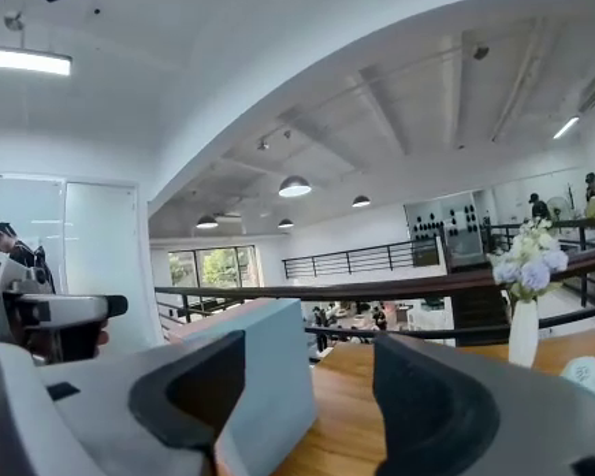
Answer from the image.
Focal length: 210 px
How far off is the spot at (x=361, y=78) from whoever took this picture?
Somewhere near 102.6 in.

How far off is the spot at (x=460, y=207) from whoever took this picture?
Somewhere near 233.9 in.

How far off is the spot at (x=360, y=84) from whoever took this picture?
Somewhere near 103.7 in.

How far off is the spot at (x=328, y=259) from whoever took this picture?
Somewhere near 300.3 in.

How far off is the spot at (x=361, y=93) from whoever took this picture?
Somewhere near 115.8 in.

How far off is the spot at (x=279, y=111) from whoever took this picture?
Somewhere near 49.1 in.

